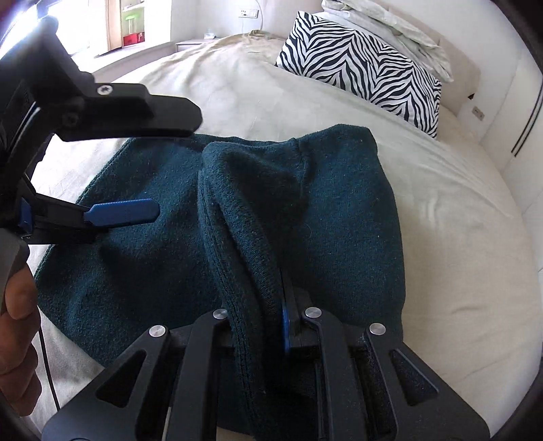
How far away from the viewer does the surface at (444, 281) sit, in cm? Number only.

20.1

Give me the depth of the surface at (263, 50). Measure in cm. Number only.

69.3

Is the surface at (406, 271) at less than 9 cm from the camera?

no

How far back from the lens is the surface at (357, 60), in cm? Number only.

48.4

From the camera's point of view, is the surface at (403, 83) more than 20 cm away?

yes

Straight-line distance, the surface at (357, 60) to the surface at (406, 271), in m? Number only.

0.655

